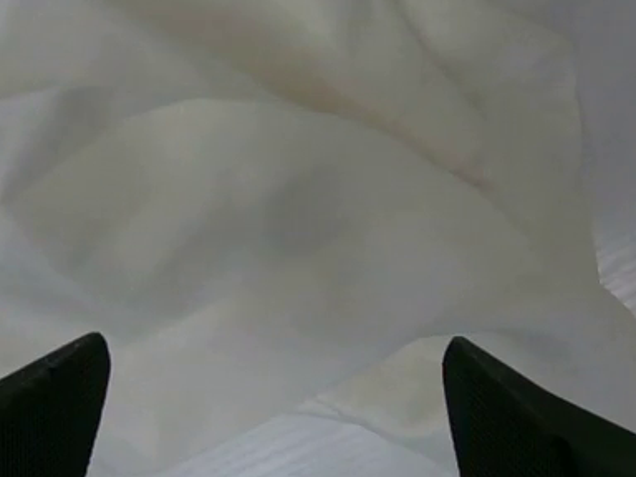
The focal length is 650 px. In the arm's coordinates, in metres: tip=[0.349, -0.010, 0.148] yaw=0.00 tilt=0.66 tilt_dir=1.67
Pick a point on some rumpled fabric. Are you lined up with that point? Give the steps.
Rumpled fabric: at (254, 156)
Spot straight below the gripper: (312, 247)
Offset right in the image ≈ -0.024 m
Offset up in the image ≈ 0.039 m
Image right, in the arm's axes = (cos(yaw), sin(yaw)) = (cos(0.00), sin(0.00)) = (1.000, 0.000)
Image up, in the arm's axes = (-sin(yaw), cos(yaw)) = (0.000, 1.000)
Move = offset right × image right + offset up × image up = -0.024 × (1.000, 0.000) + 0.039 × (0.000, 1.000) = (-0.024, 0.039) m
Target = tip + move = (0.349, -0.010) + (-0.024, 0.039) = (0.325, 0.029) m
Distance to move = √((-0.024)² + 0.039²) = 0.046 m
Lined up (within 0.02 m)? 0.046 ≥ 0.02, so no
